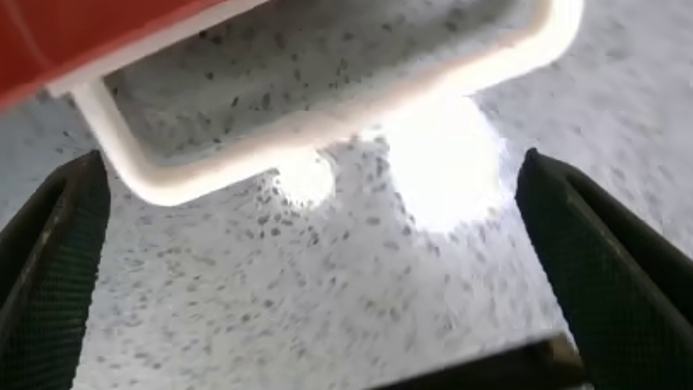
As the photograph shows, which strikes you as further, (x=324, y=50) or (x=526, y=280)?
(x=526, y=280)

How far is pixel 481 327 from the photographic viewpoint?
245mm

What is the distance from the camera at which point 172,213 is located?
213mm

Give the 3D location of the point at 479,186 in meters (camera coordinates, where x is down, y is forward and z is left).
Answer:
(-0.003, 0.221, -0.050)

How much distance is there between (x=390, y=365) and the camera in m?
0.249

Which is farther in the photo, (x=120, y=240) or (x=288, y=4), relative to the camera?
(x=120, y=240)

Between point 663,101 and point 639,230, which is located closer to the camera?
point 639,230

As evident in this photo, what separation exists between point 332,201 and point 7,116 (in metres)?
0.129

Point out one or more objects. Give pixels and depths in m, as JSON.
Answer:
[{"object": "white loop handle", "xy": [317, 126], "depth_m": 0.172}]

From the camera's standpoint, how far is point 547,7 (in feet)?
0.551

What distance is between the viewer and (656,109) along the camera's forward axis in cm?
21.6

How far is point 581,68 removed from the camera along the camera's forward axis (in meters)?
0.208

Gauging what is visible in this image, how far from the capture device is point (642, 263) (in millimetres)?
95

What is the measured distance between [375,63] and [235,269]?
0.325 feet

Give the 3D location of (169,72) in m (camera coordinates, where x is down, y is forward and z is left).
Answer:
(-0.045, 0.194, 0.065)

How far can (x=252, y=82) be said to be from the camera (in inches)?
7.80

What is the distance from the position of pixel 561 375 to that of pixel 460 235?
0.542 ft

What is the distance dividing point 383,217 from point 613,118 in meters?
0.091
